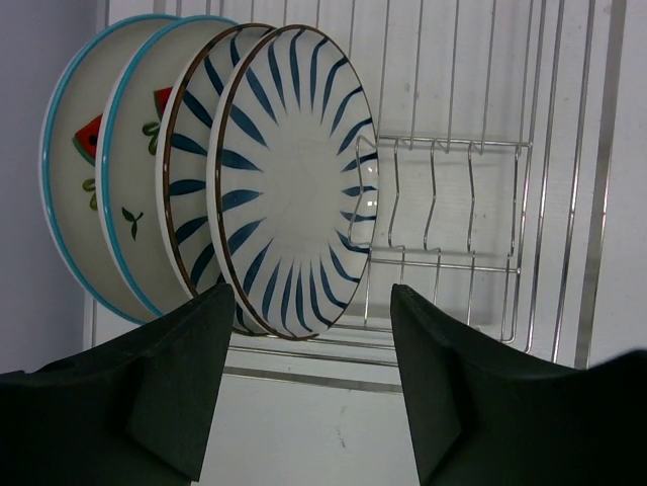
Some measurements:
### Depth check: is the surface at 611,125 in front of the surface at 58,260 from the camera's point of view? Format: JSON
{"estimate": true}

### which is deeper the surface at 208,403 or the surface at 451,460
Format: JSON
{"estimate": "surface at 208,403"}

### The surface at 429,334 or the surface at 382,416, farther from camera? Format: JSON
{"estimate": "surface at 382,416"}

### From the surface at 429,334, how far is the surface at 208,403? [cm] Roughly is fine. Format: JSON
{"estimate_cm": 7}

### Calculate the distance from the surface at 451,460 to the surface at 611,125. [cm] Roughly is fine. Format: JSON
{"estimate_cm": 38}

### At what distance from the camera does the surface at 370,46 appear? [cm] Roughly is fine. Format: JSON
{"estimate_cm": 36}

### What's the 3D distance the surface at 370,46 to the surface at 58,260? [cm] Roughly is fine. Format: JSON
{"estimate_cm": 37}

